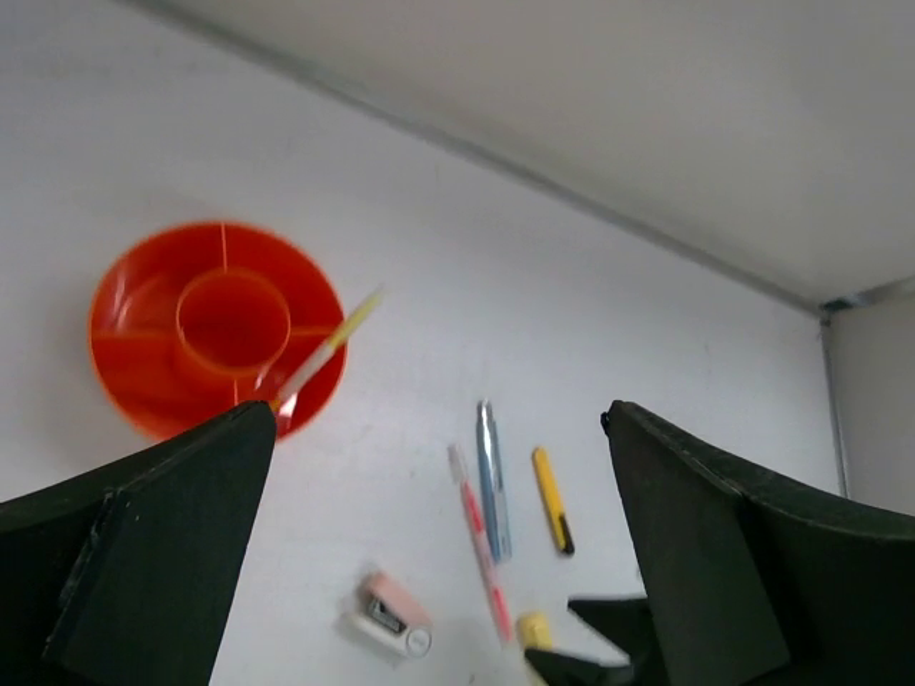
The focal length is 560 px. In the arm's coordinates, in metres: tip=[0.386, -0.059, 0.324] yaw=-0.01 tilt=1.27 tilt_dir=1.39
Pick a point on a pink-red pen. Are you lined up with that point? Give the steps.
Pink-red pen: at (459, 468)
Where the gripper would land if lowered straight down: (250, 496)
Gap right in the picture ≈ 0.174 m
Gap up in the picture ≈ 0.030 m
Picture right, in the arm's axes = (cos(yaw), sin(yaw)) = (cos(-0.01), sin(-0.01)) = (1.000, -0.010)
Picture up, in the arm's axes = (-sin(yaw), cos(yaw)) = (0.010, 1.000)
Move = gap right · picture right + gap up · picture up = 0.174 · (1.000, -0.010) + 0.030 · (0.010, 1.000) = (0.174, 0.028) m
Target = tip + move = (0.386, -0.059) + (0.174, 0.028) = (0.560, -0.031) m
Distance to move = √(0.174² + 0.028²) = 0.176 m
Lined up (within 0.02 m)? 0.176 ≥ 0.02, so no
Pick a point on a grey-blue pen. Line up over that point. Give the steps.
Grey-blue pen: at (488, 439)
Where the gripper would land if lowered straight down: (250, 496)
Gap right in the picture ≈ 0.200 m
Gap up in the picture ≈ 0.057 m
Picture right, in the arm's axes = (cos(yaw), sin(yaw)) = (cos(-0.01), sin(-0.01)) = (1.000, -0.010)
Picture up, in the arm's axes = (-sin(yaw), cos(yaw)) = (0.010, 1.000)
Move = gap right · picture right + gap up · picture up = 0.200 · (1.000, -0.010) + 0.057 · (0.010, 1.000) = (0.201, 0.055) m
Target = tip + move = (0.386, -0.059) + (0.201, 0.055) = (0.587, -0.004) m
Distance to move = √(0.201² + 0.055²) = 0.208 m
Already lined up (within 0.02 m)? 0.208 ≥ 0.02, so no
